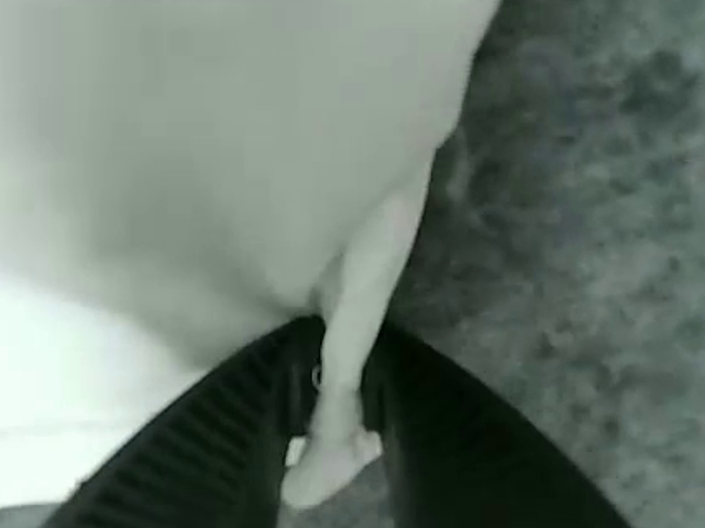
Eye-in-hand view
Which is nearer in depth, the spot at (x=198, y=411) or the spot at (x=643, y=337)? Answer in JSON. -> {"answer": "spot at (x=643, y=337)"}
